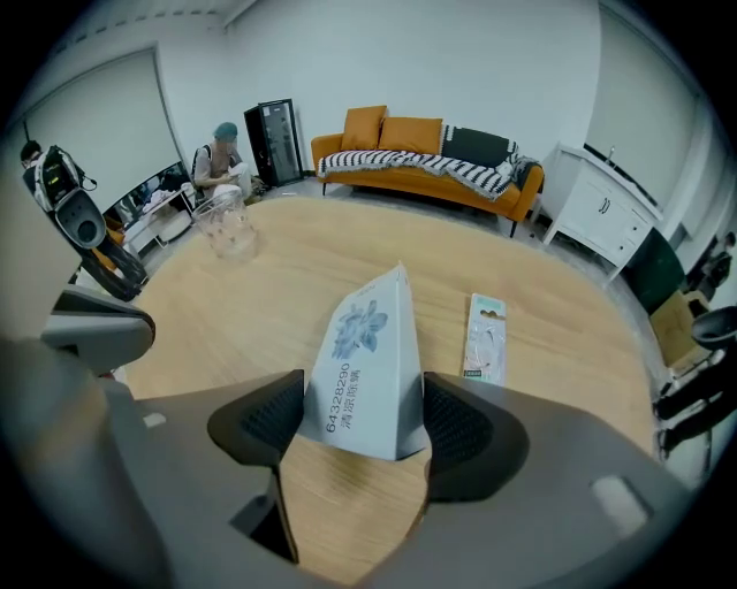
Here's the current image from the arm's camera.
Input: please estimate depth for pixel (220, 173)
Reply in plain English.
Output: Pixel (220, 173) sits 123.8 centimeters from the camera.
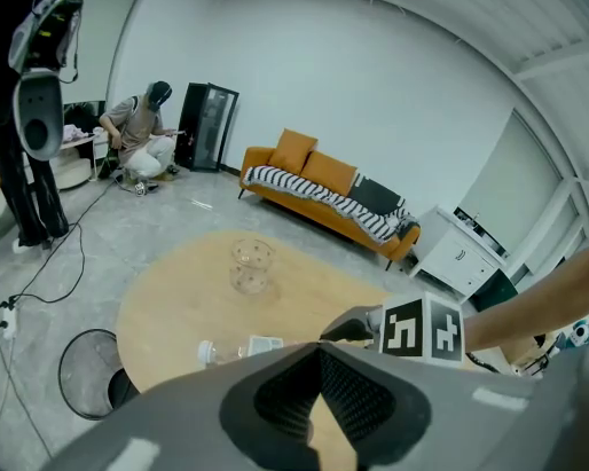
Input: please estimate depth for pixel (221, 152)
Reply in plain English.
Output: Pixel (221, 152) sits 214.2 centimeters from the camera.
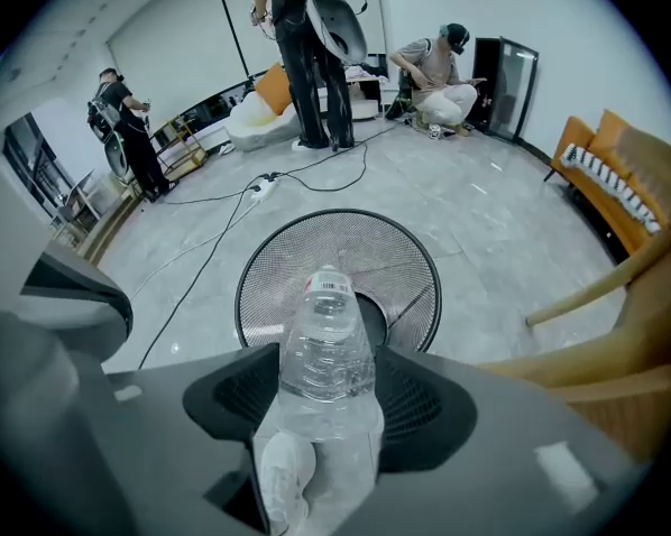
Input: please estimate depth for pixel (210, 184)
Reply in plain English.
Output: Pixel (210, 184) sits 108.8 centimeters from the camera.
